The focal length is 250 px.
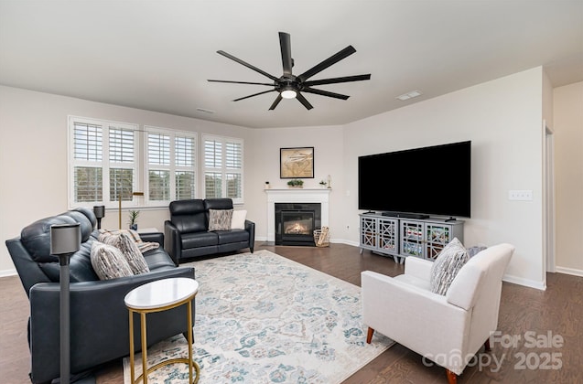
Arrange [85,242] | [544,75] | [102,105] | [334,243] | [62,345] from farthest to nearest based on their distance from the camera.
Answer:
[334,243]
[102,105]
[544,75]
[85,242]
[62,345]

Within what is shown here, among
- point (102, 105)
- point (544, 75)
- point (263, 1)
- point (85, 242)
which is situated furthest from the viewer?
point (102, 105)

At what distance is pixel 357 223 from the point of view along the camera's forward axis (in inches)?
215

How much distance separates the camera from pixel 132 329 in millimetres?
1516

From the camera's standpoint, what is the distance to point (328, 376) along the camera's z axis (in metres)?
1.68

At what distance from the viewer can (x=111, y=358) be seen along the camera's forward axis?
1693mm

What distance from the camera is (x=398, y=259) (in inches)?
167

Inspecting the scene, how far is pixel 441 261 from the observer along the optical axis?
1.81 metres

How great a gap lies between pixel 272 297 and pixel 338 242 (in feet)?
10.4

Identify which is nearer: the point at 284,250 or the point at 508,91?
the point at 508,91

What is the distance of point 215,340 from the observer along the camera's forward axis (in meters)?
2.08

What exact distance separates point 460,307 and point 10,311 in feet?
13.6

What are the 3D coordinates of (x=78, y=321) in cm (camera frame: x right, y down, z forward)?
(-139, 84, 159)

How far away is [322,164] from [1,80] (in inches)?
217

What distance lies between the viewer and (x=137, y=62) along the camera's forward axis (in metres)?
2.93

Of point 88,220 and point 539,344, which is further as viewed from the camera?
point 88,220

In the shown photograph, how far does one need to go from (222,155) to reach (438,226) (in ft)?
14.7

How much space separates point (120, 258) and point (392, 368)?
86.9 inches

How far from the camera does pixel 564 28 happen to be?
2.33 m

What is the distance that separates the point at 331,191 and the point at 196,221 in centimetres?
307

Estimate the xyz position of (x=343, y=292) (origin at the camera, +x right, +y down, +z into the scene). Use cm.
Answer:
(64, 123, 302)

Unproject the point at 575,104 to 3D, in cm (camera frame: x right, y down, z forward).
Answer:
(412, -127, 357)

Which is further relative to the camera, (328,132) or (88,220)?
(328,132)
